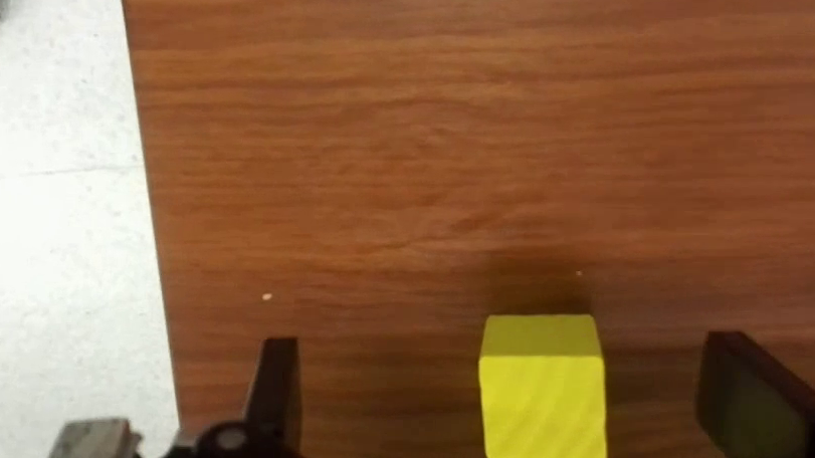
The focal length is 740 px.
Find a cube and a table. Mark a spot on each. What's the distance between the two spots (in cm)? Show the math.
Cube: pixel (545, 408), depth ≈ 18.0 cm
Table: pixel (552, 124), depth ≈ 19.9 cm
Offset across the image ≈ 7.4 cm
Depth offset = 19.9 - 18.0 = 1.9 cm
Straight-line distance = sqrt(offset across the image^2 + depth offset^2) = sqrt(7.4^2 + 1.9^2) = 7.6 cm
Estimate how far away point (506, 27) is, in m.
0.195
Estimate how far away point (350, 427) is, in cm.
23.2
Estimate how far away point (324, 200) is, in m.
0.214
